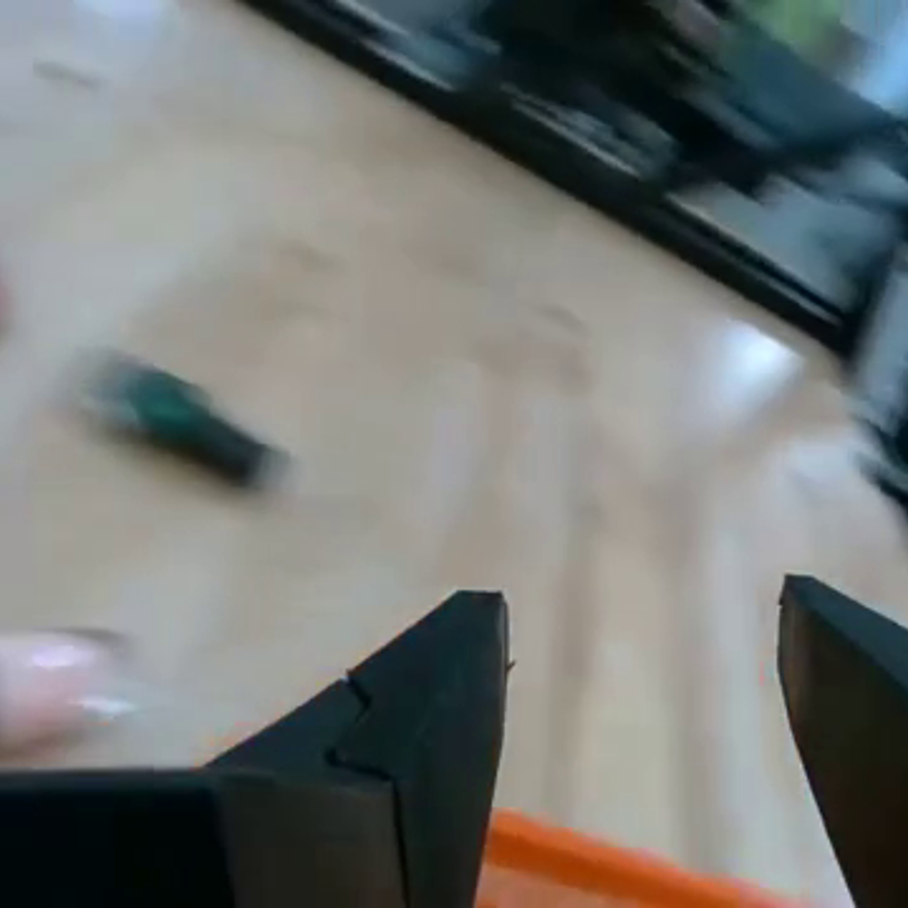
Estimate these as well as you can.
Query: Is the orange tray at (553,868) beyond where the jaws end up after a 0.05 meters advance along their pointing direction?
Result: no
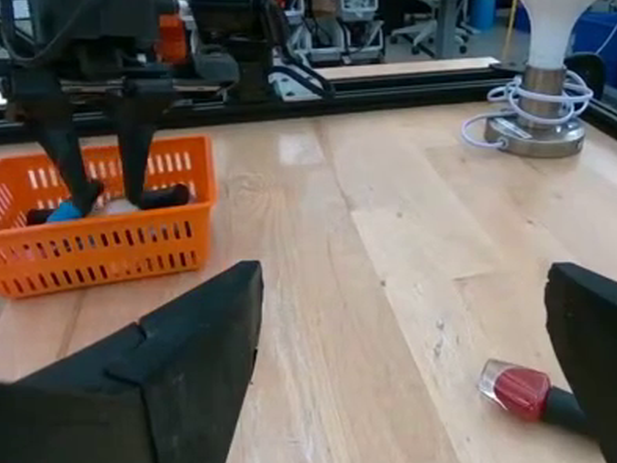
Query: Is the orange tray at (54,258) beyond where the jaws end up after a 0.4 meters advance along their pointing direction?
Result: no
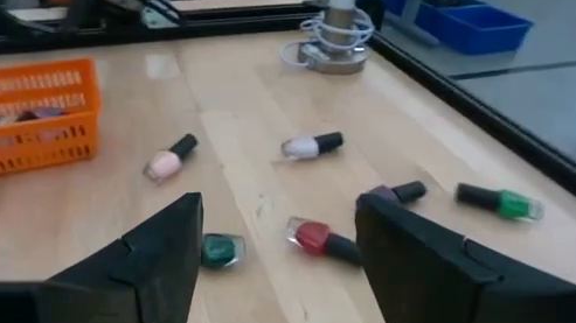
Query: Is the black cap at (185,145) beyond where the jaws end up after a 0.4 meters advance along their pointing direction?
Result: no
